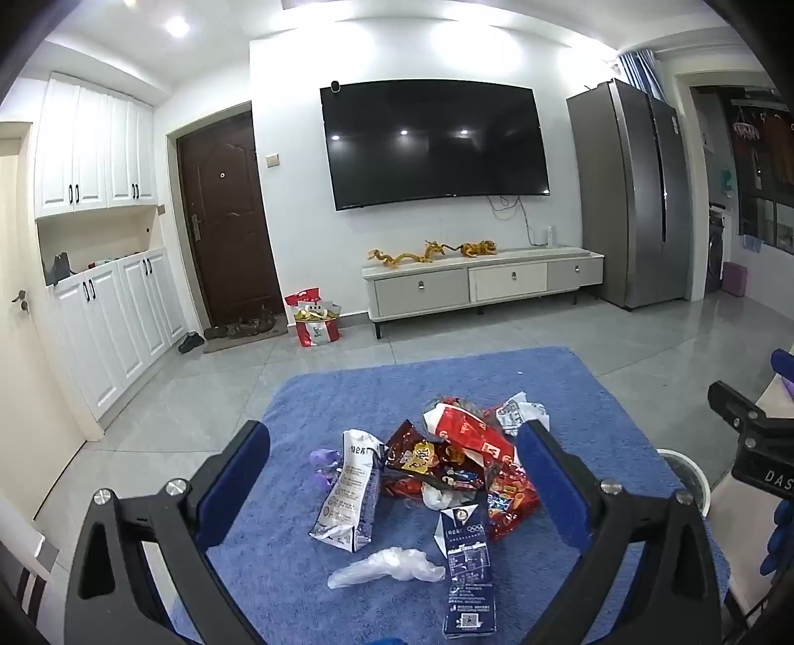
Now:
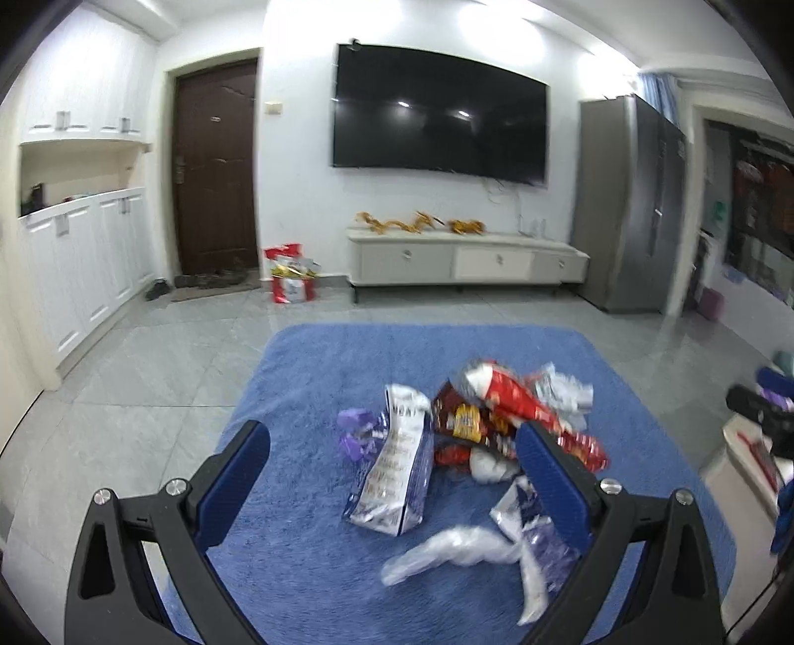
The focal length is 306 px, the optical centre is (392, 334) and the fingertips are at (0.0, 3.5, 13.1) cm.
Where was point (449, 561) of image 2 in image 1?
[389, 575]
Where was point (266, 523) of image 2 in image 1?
[257, 539]
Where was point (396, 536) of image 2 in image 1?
[351, 552]
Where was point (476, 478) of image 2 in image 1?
[427, 506]
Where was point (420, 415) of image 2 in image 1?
[370, 453]
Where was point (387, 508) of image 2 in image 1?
[340, 529]
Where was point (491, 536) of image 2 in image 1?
[419, 557]
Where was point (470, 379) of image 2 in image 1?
[425, 417]
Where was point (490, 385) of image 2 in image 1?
[438, 423]
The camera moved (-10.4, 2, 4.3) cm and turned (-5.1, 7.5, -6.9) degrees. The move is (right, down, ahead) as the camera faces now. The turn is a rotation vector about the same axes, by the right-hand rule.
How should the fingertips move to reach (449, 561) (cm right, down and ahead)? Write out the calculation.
Match in image 1: (389, 575)
Lens distortion: too large to triangulate
Estimated depth ≈ 19.9 cm
Right of the camera ≈ 4.7 cm
Down from the camera ≈ 18.8 cm
From the fingertips = (right, down, depth) - fingertips = (4.7, 18.8, 19.9) - (0.0, 3.5, 13.1) = (4.7, 15.3, 6.8) cm
Between the fingers? no
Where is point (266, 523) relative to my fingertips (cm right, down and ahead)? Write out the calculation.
Match in image 1: (257, 539)
Lens distortion: too large to triangulate
Estimated depth ≈ 22.0 cm
Right of the camera ≈ -11.4 cm
Down from the camera ≈ 17.0 cm
From the fingertips = (right, down, depth) - fingertips = (-11.4, 17.0, 22.0) - (0.0, 3.5, 13.1) = (-11.4, 13.5, 8.9) cm
Between the fingers? no
